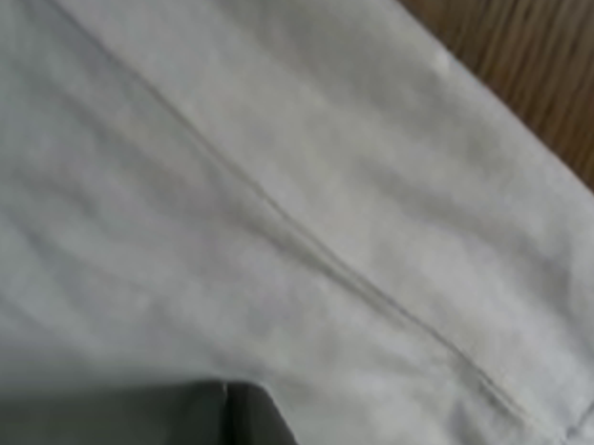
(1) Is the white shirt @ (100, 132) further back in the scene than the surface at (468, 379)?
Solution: No
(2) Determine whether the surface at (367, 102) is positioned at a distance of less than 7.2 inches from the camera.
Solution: Yes
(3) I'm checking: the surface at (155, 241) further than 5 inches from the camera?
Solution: No
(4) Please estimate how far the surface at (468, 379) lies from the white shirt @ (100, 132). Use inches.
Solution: Around 2.7 inches
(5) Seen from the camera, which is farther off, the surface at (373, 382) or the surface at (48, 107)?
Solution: The surface at (373, 382)
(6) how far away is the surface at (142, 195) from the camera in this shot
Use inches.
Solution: Around 3.0 inches
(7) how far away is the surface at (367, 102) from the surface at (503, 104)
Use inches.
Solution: Around 0.7 inches
